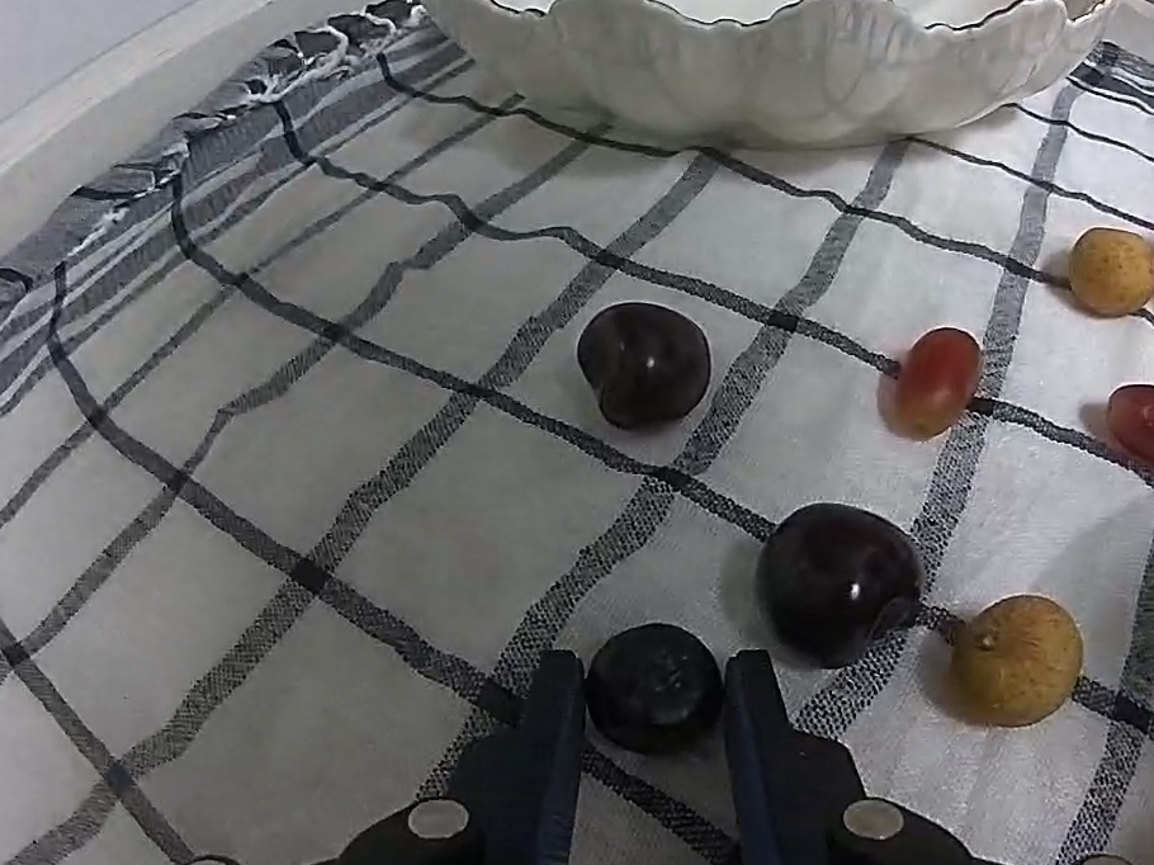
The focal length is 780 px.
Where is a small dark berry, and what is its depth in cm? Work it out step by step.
Location: (653, 686)
Edge pixels: (654, 623), (654, 755)
Apparent size = 755 - 623 = 132 px
Actual size ~ 2.2 cm
Depth = focal length * actual size / apparent size = 780 * 2.2 / 132 = 13.0 cm
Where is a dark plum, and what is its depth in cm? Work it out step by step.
Location: (837, 585)
Edge pixels: (768, 622), (904, 534)
Apparent size = sqrt((904 - 768)**2 + (622 - 534)**2) = 162 px
Actual size ~ 2.7 cm
Depth = focal length * actual size / apparent size = 780 * 2.7 / 162 = 13.0 cm
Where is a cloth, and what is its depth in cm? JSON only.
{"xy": [181, 578], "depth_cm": 15.1}
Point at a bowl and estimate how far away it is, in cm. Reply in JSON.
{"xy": [765, 33], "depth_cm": 17.5}
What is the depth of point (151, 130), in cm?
30.5
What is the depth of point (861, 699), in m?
0.127
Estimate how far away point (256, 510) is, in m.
0.162
